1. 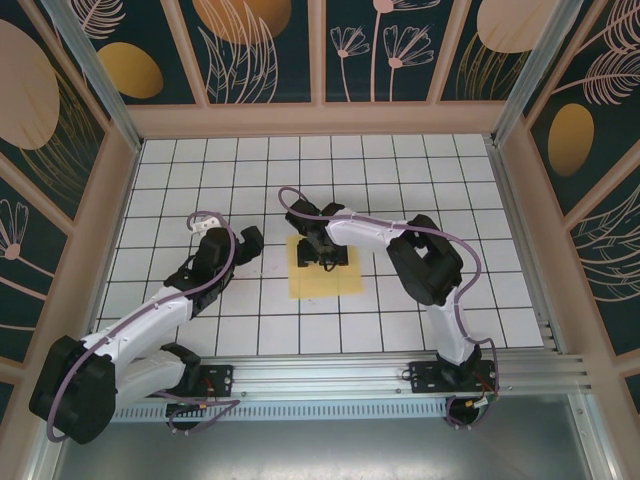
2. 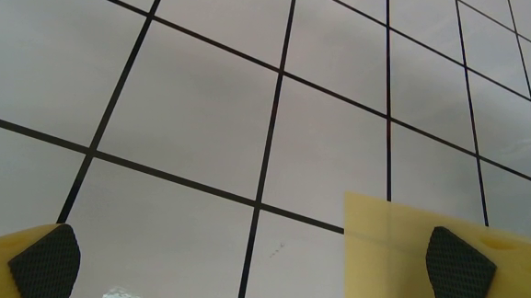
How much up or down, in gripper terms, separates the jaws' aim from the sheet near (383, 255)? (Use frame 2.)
down 120 millimeters
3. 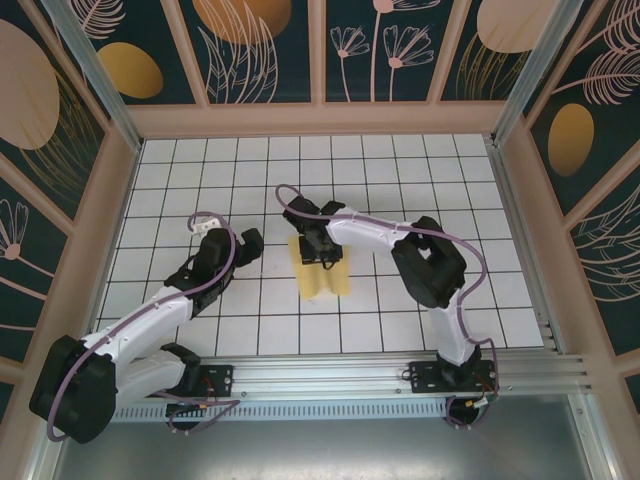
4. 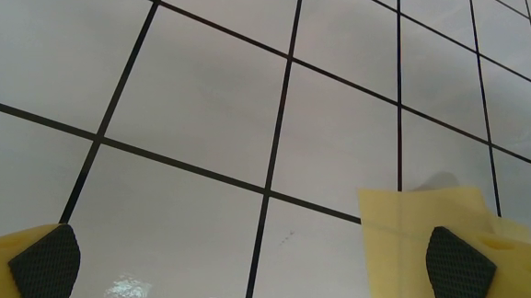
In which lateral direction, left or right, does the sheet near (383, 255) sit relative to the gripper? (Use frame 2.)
right
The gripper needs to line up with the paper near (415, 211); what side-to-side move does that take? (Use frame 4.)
right 115 millimeters
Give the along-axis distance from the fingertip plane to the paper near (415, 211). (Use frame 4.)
approx. 127 millimeters
